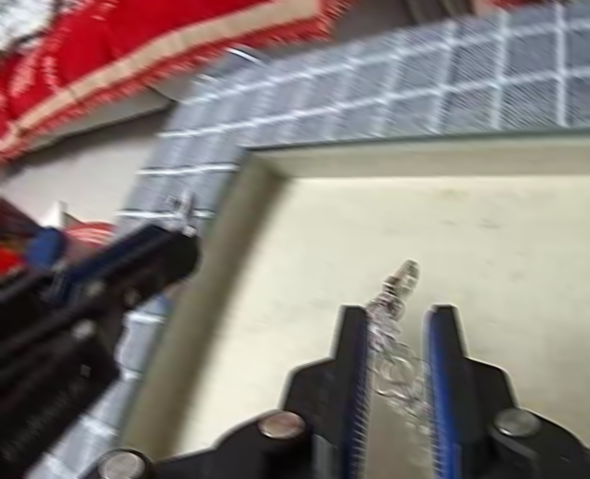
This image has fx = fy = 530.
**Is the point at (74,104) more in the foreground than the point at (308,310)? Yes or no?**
no

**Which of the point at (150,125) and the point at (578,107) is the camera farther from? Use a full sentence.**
Measured from the camera, the farther of the point at (150,125) and the point at (578,107) is the point at (150,125).

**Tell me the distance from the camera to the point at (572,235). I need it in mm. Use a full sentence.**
The camera is separated from the point at (572,235) by 217 mm.

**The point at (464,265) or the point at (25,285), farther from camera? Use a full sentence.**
Of the point at (464,265) and the point at (25,285), the camera is farther from the point at (464,265).

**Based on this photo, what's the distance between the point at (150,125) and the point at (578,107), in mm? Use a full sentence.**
The point at (150,125) and the point at (578,107) are 1680 mm apart.

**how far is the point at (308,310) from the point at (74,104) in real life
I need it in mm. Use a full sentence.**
As the crow flies, the point at (74,104) to the point at (308,310) is 1523 mm.

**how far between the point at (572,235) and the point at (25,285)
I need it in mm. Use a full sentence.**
From the point at (572,235) to the point at (25,285) it is 244 mm.

